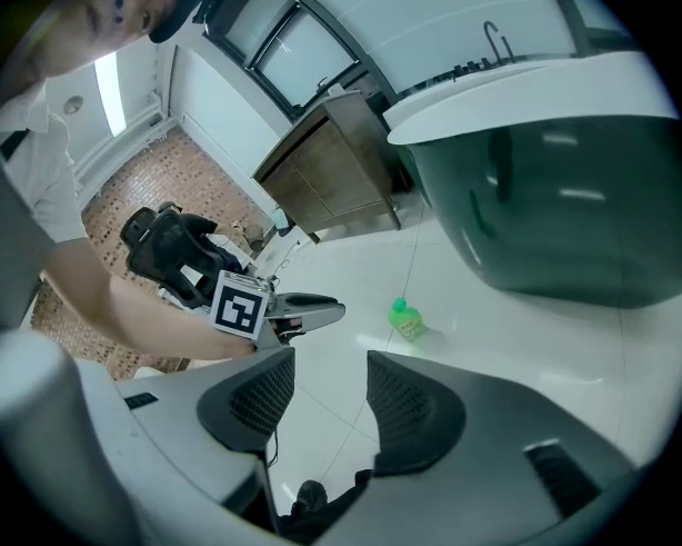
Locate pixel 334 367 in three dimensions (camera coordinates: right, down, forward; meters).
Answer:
(-0.021, 0.371, 0.611)

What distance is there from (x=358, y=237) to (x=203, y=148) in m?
2.60

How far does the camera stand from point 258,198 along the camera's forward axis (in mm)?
2211

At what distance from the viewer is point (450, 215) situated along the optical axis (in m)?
0.36

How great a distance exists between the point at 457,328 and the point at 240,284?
57.6cm

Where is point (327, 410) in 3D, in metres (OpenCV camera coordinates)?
(-0.045, 0.497, 0.507)

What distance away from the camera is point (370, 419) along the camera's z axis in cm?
42.2

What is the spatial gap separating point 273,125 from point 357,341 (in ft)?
6.05

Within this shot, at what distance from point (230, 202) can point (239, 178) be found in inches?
14.86

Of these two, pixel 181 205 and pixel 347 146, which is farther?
pixel 181 205

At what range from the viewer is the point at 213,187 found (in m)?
1.86

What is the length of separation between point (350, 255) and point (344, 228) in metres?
0.35

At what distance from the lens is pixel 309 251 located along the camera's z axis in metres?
1.40

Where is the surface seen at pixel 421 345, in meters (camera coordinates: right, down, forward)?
(0.260, 0.231, 0.492)

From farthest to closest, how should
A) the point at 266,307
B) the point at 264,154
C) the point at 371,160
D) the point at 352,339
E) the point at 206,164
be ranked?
the point at 206,164
the point at 264,154
the point at 371,160
the point at 352,339
the point at 266,307

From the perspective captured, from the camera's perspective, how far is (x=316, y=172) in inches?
31.30

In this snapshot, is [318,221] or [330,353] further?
[318,221]

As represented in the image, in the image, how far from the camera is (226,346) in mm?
192

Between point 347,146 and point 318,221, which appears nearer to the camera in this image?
point 347,146

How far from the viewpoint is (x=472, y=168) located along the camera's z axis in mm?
197

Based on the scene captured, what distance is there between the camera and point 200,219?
1.08m

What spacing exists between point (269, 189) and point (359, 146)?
0.69 meters

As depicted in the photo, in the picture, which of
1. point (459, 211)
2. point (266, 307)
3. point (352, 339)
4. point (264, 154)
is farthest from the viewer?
point (264, 154)
